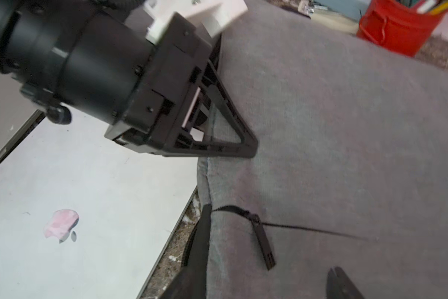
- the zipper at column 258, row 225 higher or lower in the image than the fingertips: higher
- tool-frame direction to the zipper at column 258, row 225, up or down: down
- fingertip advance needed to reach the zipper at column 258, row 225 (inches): 3
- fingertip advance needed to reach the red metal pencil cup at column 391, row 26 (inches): 11
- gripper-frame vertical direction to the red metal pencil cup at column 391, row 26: up
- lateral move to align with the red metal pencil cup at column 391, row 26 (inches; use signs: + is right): +7
